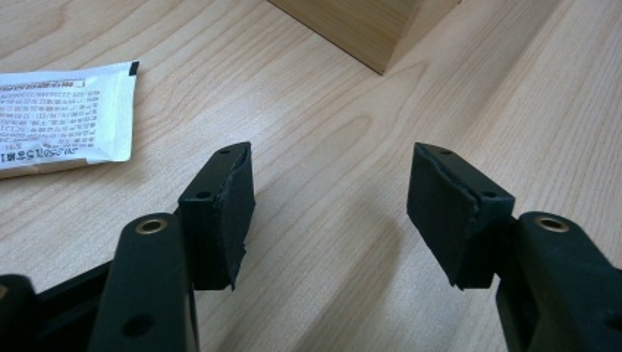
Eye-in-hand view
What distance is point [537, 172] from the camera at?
Roughly 132 millimeters.
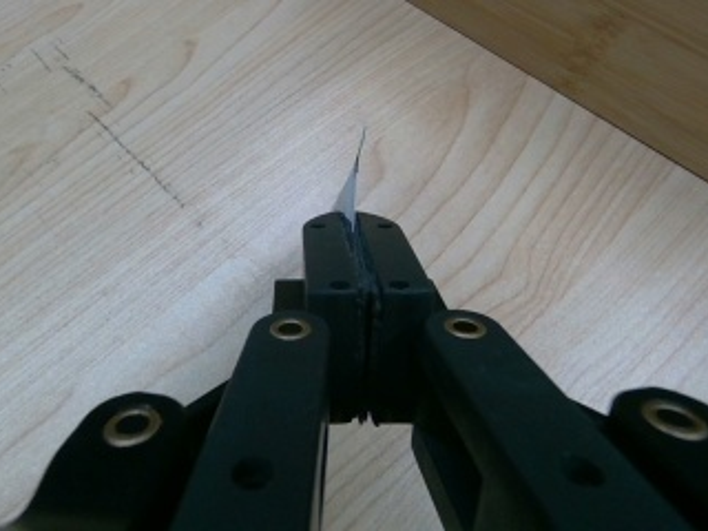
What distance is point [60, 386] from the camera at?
Roughly 138 millimeters.
